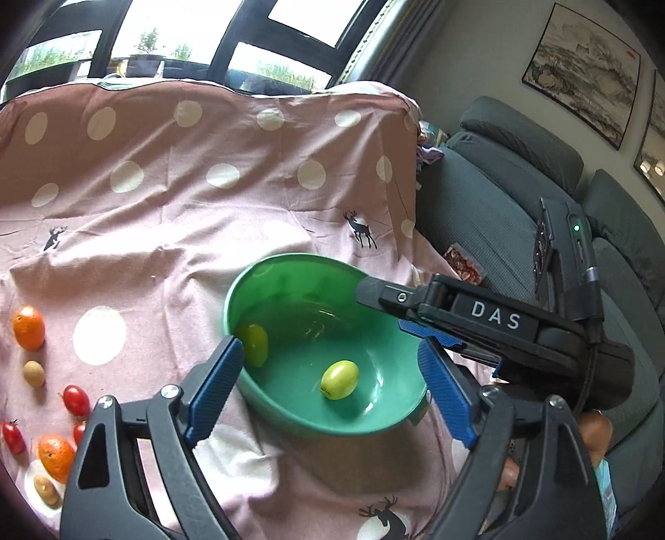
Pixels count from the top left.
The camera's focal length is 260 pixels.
- How far is the pink dotted cloth near (208, 208) from where the picture was taken? No need to be exact.
- 40 centimetres
- what is distance of the spot at (413, 205) to the camera
No need to be exact.
- 68 centimetres
- Which of these two is further from the camera: the spot at (286, 165), the spot at (242, 296)?
- the spot at (286, 165)
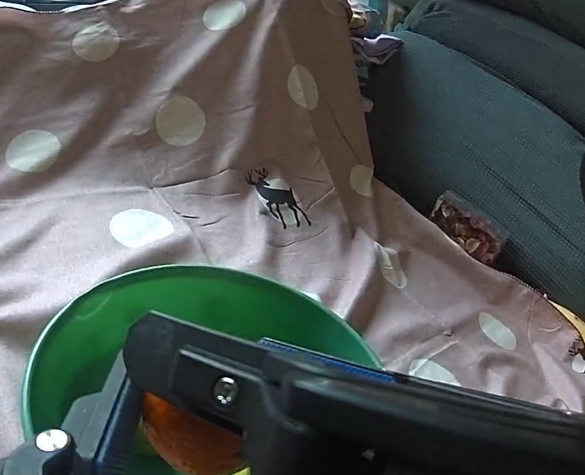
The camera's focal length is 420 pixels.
- How far is the green bowl near (194, 283) from where the picture was taken? No need to be exact.
- 28 centimetres
- what is distance of the pink dotted cloth near (5, 236) to the camera
No need to be exact.
- 33 centimetres
- Which of these two is further from the camera: the spot at (531, 188), the spot at (117, 94)?
- the spot at (531, 188)
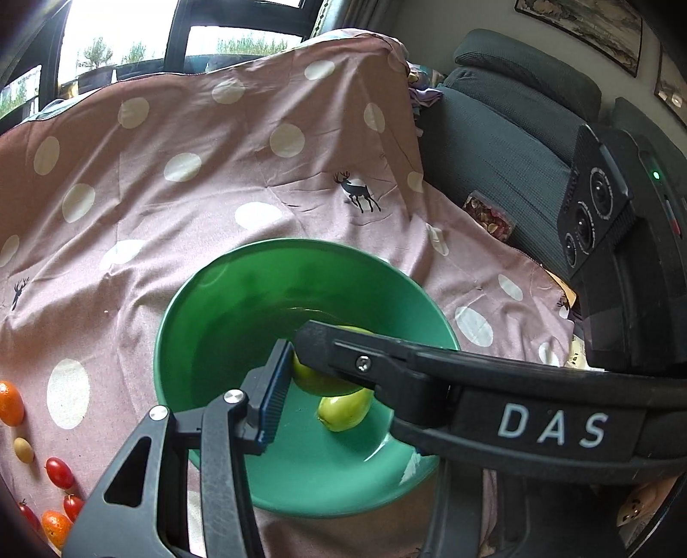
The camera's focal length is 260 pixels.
- How far is the larger green fruit near (319, 380) from where the picture was taken? No need to be exact.
- 11 centimetres
- what is distance of the spot at (496, 301) to the camera
No need to be exact.
- 40 centimetres
- Which of these two is further from the camera: the spot at (270, 132), the spot at (514, 176)?
- the spot at (514, 176)
